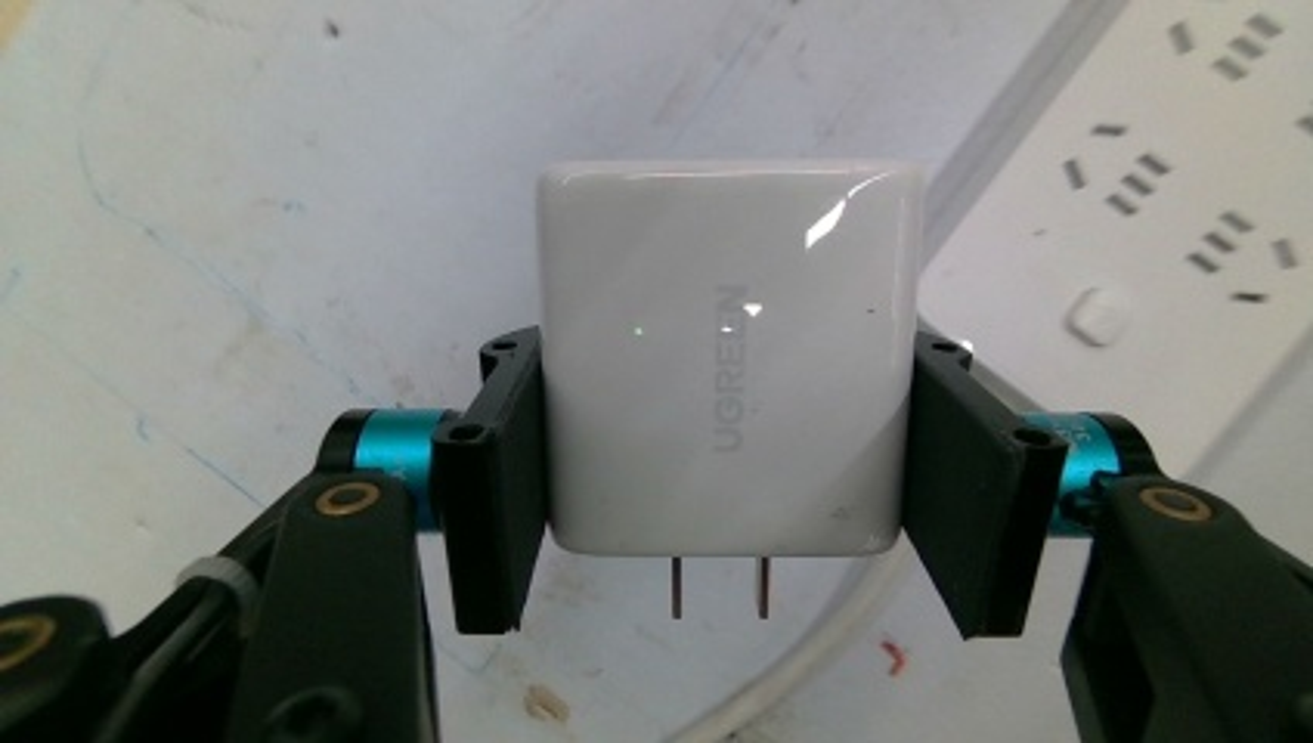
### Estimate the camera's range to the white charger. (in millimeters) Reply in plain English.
The camera is 88 mm from the white charger.

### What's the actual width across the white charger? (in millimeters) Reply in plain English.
Probably around 50 mm.

